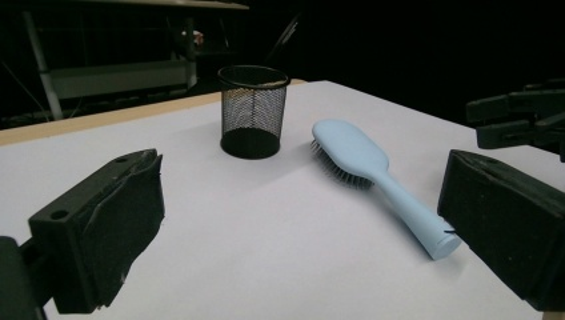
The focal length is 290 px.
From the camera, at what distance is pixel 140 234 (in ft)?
0.259

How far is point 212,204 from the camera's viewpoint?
0.294 m

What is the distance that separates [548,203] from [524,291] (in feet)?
0.070

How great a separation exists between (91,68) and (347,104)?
1450 millimetres

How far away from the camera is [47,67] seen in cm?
130.1

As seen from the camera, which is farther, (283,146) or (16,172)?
(283,146)

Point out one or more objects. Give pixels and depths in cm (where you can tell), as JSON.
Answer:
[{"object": "mesh cup", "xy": [253, 111]}, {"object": "hairbrush", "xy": [360, 156], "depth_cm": 33.6}]

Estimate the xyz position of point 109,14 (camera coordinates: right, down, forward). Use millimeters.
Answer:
(-566, -480, 942)

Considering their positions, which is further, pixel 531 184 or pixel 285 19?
pixel 285 19

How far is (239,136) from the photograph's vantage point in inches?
14.18

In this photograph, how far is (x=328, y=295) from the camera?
0.219 meters

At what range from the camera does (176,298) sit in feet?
0.671

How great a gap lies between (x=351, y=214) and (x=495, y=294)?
0.134m

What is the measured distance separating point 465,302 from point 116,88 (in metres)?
1.785

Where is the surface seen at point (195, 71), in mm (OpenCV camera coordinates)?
(-536, -547, 1778)

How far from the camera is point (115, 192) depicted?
0.068 metres

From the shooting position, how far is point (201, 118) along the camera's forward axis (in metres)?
0.470

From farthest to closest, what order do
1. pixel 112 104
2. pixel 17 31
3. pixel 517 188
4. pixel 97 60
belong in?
1. pixel 112 104
2. pixel 97 60
3. pixel 17 31
4. pixel 517 188
